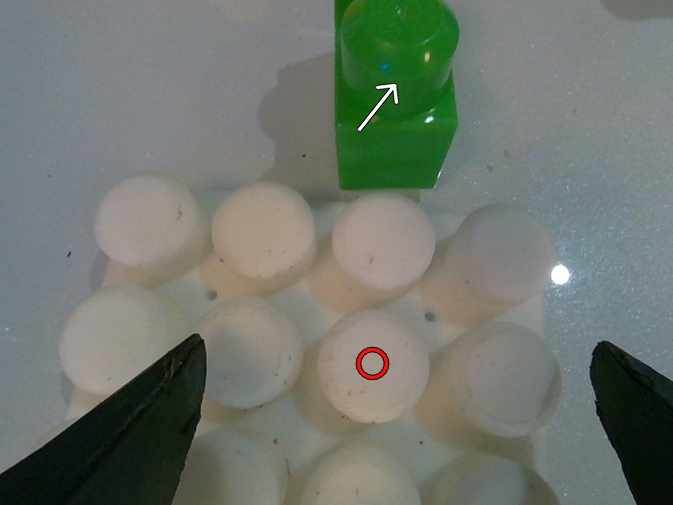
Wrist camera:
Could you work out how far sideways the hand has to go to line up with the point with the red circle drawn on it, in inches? left: 0.2 inches
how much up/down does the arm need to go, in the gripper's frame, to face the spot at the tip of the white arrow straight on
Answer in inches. up: 1.9 inches
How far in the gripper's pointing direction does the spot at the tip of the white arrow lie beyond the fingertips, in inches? 1.5 inches
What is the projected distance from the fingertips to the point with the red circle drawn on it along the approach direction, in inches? 0.3 inches
